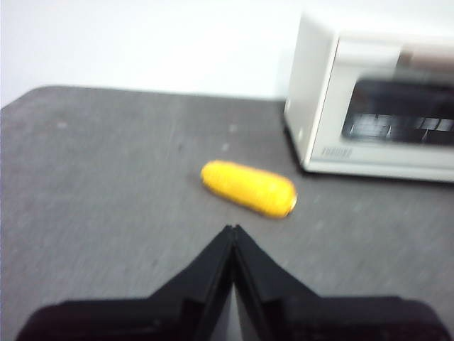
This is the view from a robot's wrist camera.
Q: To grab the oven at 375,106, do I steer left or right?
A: right
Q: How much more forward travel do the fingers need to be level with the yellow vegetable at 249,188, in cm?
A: 25.5
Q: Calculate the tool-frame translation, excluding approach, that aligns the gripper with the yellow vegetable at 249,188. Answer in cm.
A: 2.0 right; 8.6 down
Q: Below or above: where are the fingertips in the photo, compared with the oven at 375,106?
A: below
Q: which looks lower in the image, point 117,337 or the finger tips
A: point 117,337
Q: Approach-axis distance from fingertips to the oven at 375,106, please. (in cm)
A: 30.6
